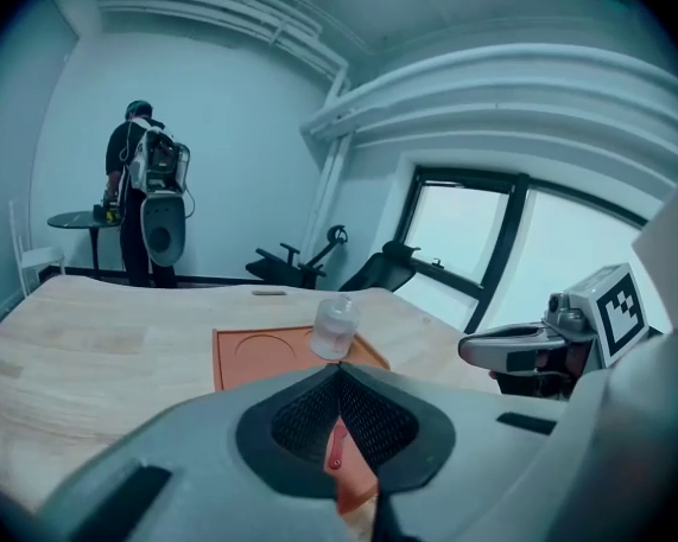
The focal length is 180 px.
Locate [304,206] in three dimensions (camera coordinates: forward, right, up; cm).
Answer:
(210.3, -41.5, 78.5)

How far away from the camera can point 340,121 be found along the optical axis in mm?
1440

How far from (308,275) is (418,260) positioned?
3.154ft

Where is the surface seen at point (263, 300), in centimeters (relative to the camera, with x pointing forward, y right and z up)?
(49.4, -22.1, -8.6)

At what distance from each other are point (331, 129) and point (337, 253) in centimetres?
131.6

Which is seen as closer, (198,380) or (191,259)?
(198,380)

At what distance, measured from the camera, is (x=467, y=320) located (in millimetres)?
1148

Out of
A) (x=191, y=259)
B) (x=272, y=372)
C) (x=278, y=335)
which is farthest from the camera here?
(x=191, y=259)

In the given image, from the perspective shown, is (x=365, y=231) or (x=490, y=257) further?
(x=365, y=231)

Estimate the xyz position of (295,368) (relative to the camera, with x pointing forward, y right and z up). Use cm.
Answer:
(21.6, -5.8, -12.9)

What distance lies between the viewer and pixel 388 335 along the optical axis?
20.45 inches

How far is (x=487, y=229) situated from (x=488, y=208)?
0.166 meters

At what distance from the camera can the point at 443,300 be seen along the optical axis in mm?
1306

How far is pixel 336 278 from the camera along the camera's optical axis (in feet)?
6.086

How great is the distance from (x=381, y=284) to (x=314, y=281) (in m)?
0.580

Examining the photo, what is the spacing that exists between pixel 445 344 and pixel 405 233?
124.5 centimetres

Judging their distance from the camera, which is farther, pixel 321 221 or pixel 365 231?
pixel 321 221

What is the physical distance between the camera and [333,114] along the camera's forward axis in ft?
4.387

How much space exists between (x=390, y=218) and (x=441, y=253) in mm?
524

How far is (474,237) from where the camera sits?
3.891 ft

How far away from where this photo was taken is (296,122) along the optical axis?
5.456 feet

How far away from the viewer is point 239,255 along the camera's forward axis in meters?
1.848

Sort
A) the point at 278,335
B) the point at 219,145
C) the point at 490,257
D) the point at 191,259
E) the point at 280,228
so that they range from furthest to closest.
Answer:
the point at 280,228
the point at 191,259
the point at 219,145
the point at 490,257
the point at 278,335
